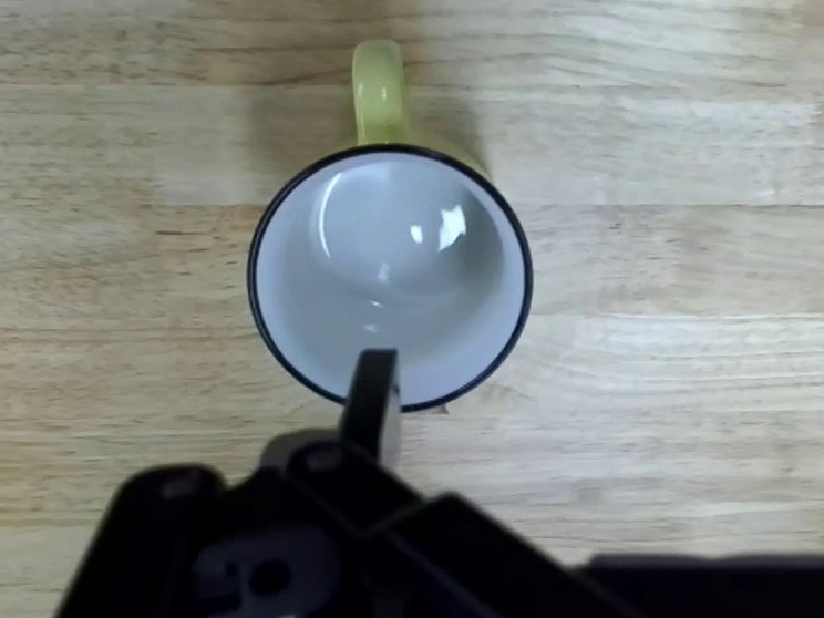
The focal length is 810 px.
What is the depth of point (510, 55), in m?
0.334
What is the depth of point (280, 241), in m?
0.289
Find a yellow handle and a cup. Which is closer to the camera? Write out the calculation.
Yellow handle: pixel (379, 75), depth ≈ 26.8 cm
Cup: pixel (389, 253), depth ≈ 35.2 cm
Comparison: 26.8 < 35.2
Closer to the camera: yellow handle
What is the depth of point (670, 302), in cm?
37.2
